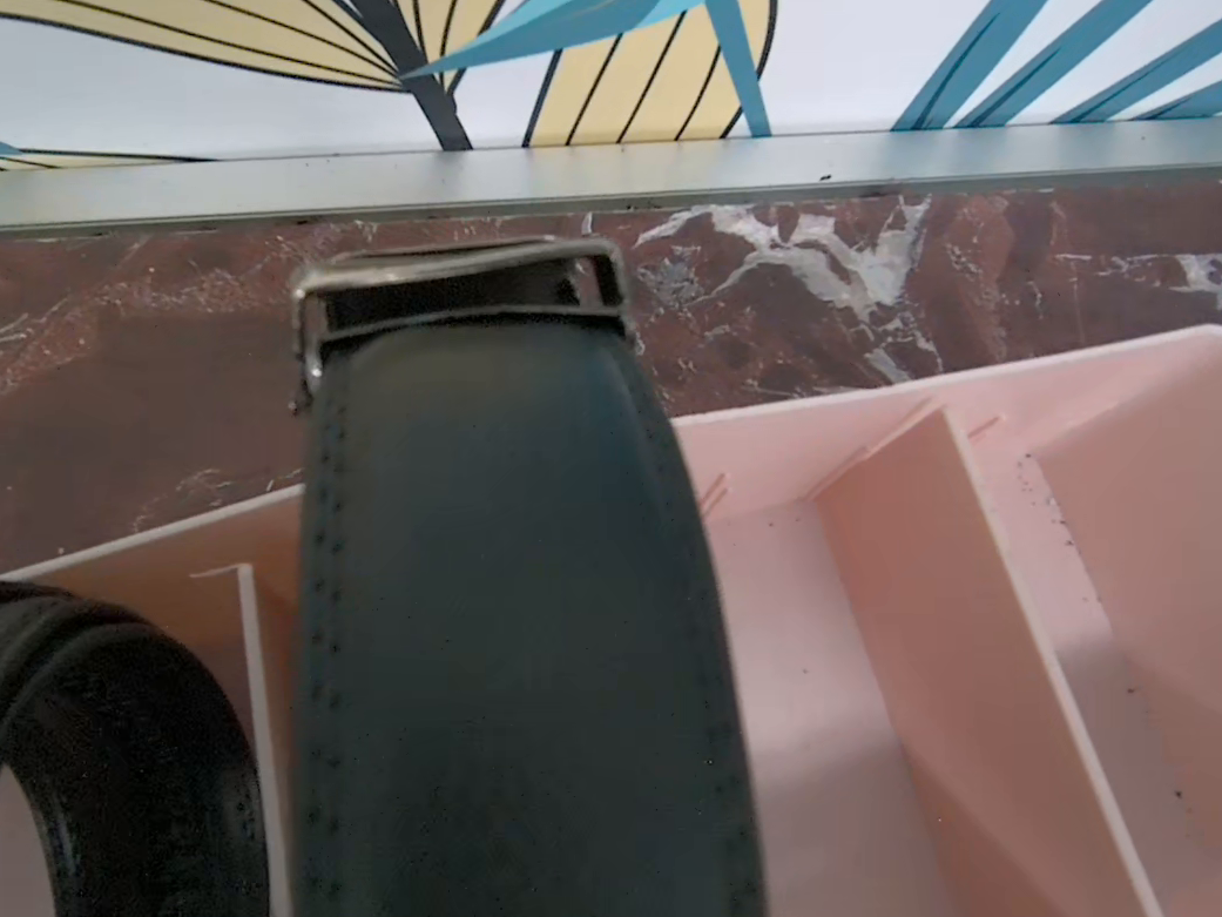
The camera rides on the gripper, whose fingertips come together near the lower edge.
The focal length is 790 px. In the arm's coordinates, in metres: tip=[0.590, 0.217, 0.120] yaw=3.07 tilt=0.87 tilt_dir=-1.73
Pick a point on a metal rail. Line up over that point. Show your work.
Metal rail: pixel (531, 179)
Spot straight below the gripper: (505, 848)
Gap right in the image ≈ 0.005 m
Gap up in the image ≈ 0.197 m
Image right, in the arm's axes = (cos(yaw), sin(yaw)) = (cos(3.07), sin(3.07)) = (-0.997, 0.072)
Image up, in the arm's axes = (-sin(yaw), cos(yaw)) = (-0.072, -0.997)
Move = gap right × image right + gap up × image up = 0.005 × (-0.997, 0.072) + 0.197 × (-0.072, -0.997) = (-0.019, -0.196) m
New position = tip + move = (0.590, 0.217) + (-0.019, -0.196) = (0.571, 0.021) m
Length of the move = √((-0.019)² + (-0.196)²) = 0.197 m
Lined up before the move (within 0.02 m)? 0.197 ≥ 0.02, so no
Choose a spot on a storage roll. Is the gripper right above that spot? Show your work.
Storage roll: pixel (1143, 726)
Spot straight below the gripper: (505, 848)
Gap right in the image ≈ 0.169 m
Gap up in the image ≈ 0.028 m
Image right, in the arm's axes = (cos(yaw), sin(yaw)) = (cos(3.07), sin(3.07)) = (-0.997, 0.072)
Image up, in the arm's axes = (-sin(yaw), cos(yaw)) = (-0.072, -0.997)
Move = gap right × image right + gap up × image up = 0.169 × (-0.997, 0.072) + 0.028 × (-0.072, -0.997) = (-0.171, -0.016) m
New position = tip + move = (0.590, 0.217) + (-0.171, -0.016) = (0.419, 0.201) m
Length of the move = √((-0.171)² + (-0.016)²) = 0.172 m
Lined up (within 0.02 m)? 0.172 ≥ 0.02, so no
